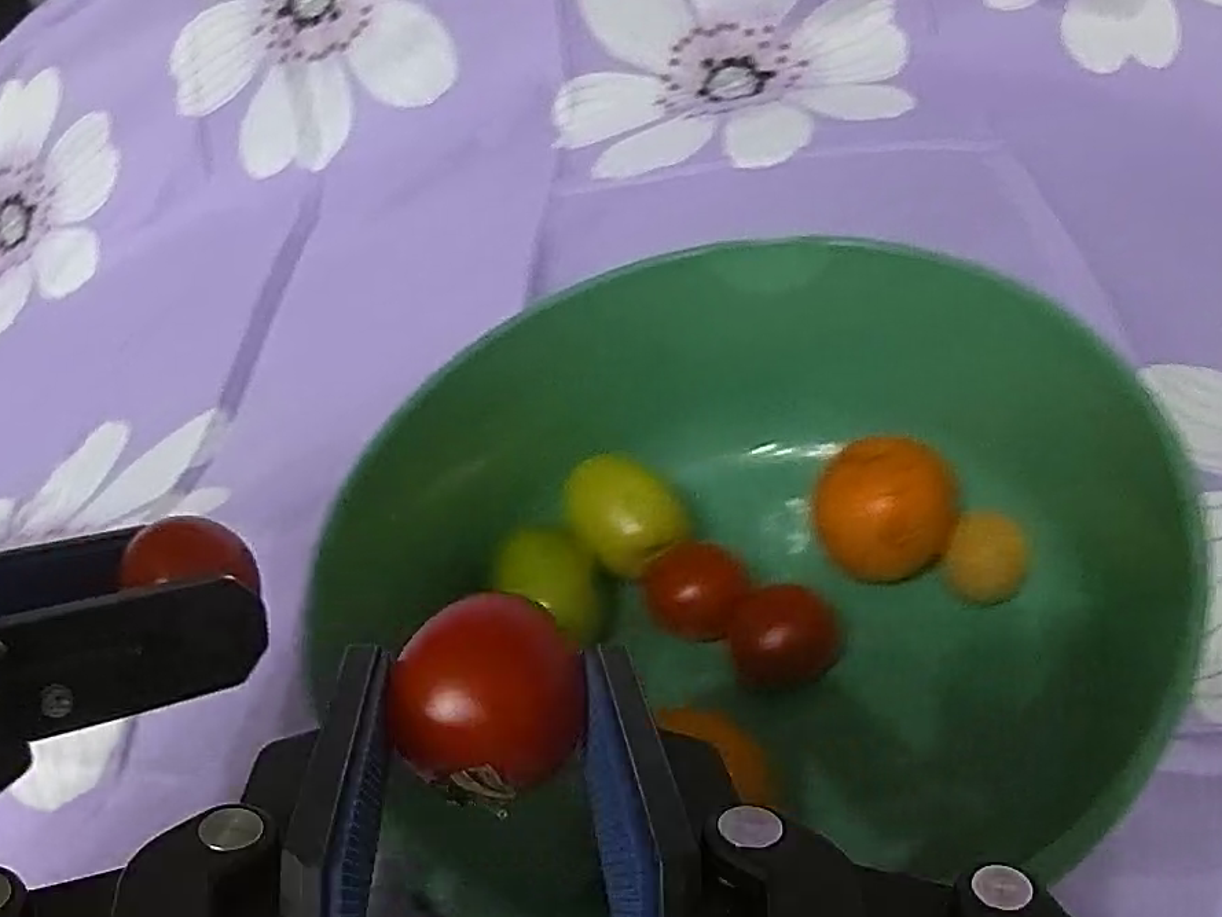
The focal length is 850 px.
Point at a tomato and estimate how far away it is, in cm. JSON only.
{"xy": [487, 689], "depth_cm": 10.6}
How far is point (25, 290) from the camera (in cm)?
62.7
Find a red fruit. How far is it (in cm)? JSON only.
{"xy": [182, 547], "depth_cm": 13.8}
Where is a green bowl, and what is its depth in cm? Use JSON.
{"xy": [960, 740], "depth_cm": 18.6}
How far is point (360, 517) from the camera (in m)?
0.22
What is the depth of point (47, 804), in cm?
26.6
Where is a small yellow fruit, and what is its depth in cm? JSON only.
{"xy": [983, 565], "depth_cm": 20.1}
